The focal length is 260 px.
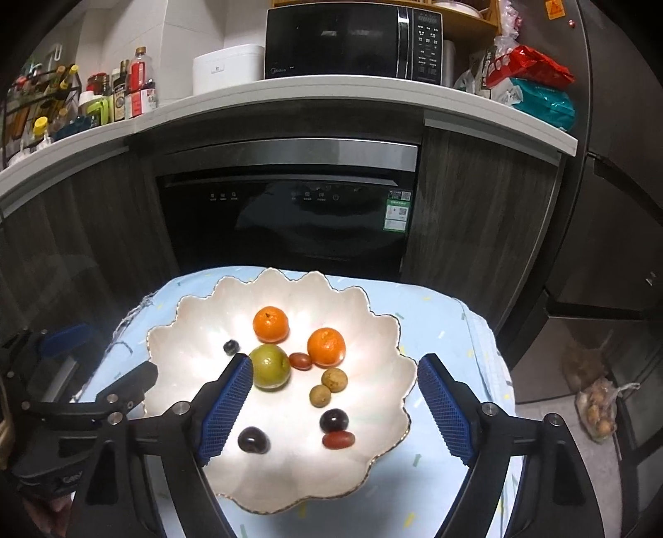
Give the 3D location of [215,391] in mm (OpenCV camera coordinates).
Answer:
(-44, 39, 80)

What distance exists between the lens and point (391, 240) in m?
0.503

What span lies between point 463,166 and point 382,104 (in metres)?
0.182

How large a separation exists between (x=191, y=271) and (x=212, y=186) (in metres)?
0.274

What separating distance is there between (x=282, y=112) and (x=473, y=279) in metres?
0.535

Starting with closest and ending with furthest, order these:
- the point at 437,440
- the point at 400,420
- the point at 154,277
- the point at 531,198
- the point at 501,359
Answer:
the point at 400,420, the point at 437,440, the point at 501,359, the point at 531,198, the point at 154,277

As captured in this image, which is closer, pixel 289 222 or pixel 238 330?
pixel 238 330

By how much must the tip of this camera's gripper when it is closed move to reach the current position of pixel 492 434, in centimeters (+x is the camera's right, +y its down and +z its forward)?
(4.8, 1.0, -7.2)

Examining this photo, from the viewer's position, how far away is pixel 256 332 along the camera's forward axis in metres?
0.303

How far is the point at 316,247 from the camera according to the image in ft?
1.766

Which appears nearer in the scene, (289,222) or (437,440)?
(437,440)

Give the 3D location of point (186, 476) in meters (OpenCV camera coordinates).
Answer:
(-0.038, 0.049, 0.043)

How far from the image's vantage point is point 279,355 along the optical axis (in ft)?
0.818

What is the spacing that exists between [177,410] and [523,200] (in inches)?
23.26

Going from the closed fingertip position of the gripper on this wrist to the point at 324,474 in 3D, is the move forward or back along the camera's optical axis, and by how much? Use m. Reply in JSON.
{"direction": "forward", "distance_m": 0.042}

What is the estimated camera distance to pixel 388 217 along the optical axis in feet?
1.550

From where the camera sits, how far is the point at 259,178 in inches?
17.83

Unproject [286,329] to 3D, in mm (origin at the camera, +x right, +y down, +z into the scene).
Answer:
(-60, 54, 307)

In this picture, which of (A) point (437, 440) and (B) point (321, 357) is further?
(B) point (321, 357)

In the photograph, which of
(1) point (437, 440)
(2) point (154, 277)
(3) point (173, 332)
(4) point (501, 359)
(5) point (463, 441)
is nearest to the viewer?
(5) point (463, 441)

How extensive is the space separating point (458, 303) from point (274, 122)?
445mm

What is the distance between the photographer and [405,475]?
0.184 metres

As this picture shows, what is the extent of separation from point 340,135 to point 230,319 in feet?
1.149

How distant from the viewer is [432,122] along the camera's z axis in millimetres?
348

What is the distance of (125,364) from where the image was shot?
255 mm

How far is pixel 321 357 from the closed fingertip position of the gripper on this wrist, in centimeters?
15.2

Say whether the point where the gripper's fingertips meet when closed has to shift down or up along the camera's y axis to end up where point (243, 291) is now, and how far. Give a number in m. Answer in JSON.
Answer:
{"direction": "up", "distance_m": 0.030}
